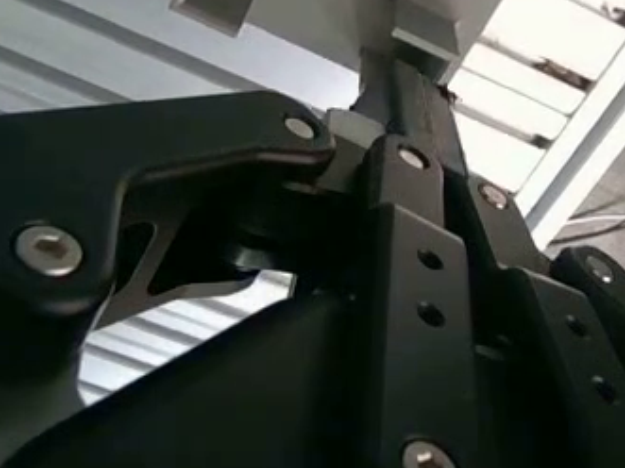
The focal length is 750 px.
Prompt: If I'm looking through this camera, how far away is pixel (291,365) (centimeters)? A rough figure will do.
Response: 8cm

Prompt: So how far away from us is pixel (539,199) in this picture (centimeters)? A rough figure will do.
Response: 43cm

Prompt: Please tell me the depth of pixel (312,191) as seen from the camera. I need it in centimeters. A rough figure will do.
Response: 11cm

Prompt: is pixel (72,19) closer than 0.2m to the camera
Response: nope

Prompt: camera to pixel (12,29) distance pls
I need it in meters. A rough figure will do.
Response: 0.38m

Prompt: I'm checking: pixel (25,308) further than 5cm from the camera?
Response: yep

